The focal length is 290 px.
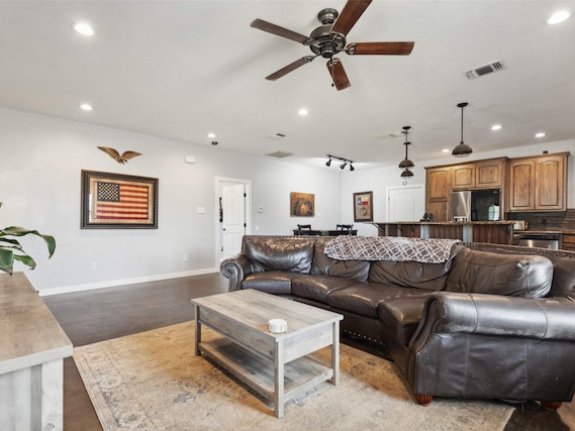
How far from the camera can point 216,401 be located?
5.90ft

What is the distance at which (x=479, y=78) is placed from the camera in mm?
3162

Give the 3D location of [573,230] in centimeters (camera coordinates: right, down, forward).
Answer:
(518, 28, 531)

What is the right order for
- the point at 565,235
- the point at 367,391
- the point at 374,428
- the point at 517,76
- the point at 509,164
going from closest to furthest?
1. the point at 374,428
2. the point at 367,391
3. the point at 517,76
4. the point at 565,235
5. the point at 509,164

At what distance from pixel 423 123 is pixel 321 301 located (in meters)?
3.49

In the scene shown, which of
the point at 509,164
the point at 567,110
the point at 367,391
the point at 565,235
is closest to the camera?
the point at 367,391

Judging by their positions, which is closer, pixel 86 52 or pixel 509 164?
pixel 86 52

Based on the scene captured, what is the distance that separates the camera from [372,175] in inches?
340

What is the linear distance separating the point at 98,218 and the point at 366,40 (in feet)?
15.2

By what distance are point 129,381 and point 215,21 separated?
8.92 feet

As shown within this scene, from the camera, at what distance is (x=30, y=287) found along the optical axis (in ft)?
5.63

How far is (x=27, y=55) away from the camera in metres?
2.74

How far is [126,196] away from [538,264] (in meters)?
5.43

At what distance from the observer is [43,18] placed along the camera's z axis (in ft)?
7.41

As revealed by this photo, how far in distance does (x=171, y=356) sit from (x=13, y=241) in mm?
1395

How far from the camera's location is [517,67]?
9.56 ft

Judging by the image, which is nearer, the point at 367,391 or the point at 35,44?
the point at 367,391

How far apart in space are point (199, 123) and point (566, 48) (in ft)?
14.5

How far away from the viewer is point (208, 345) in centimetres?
232

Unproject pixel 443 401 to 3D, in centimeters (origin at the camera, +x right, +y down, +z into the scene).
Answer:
(96, 114, 180)

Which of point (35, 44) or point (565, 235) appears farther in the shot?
point (565, 235)

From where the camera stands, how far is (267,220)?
23.9 feet

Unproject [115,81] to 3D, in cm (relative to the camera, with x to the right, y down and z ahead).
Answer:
(-191, -149, 326)
